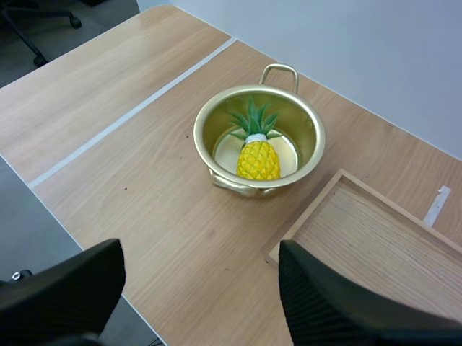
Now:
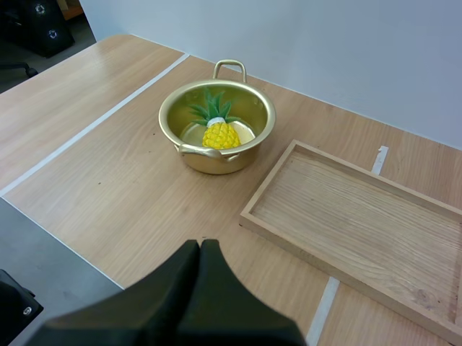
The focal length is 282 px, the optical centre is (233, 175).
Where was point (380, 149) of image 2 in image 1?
[440, 190]
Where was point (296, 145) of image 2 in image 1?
[342, 176]
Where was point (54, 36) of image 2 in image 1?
out of view
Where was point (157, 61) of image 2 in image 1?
[200, 44]
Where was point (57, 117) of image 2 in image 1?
[90, 103]
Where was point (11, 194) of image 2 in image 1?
[40, 188]
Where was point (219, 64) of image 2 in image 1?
[269, 68]
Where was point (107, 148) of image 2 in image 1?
[137, 147]
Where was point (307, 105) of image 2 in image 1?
[362, 121]
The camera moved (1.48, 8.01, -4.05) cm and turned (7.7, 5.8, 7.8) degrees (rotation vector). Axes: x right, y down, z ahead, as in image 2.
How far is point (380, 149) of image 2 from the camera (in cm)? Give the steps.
Same point in image 1: (440, 190)
Lens distortion: small
Corrected for the turn = (440, 190) rotated by (-7.7, -5.8, -7.8) degrees = (403, 201)
Shift in y = 201 - 149 = 52 px
Pixels from centre = 201 - 175 = 26 px
Depth = (focal length * move down - pixels from centre * move ahead) / shift = (282 * 8.01 - 26 * (-4.05)) / 52 = (2258.82 - (-105.3)) / 52 = 2364.12 / 52 = 45.5 cm
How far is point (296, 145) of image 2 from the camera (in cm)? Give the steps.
Same point in image 1: (342, 176)
Lens distortion: small
Corrected for the turn = (342, 176) rotated by (-7.7, -5.8, -7.8) degrees = (313, 201)
Shift in y = 201 - 145 = 56 px
Pixels from centre = 201 - 175 = 26 px
Depth = (focal length * move down - pixels from centre * move ahead) / shift = (282 * 8.01 - 26 * (-4.05)) / 56 = (2258.82 - (-105.3)) / 56 = 2364.12 / 56 = 42.2 cm
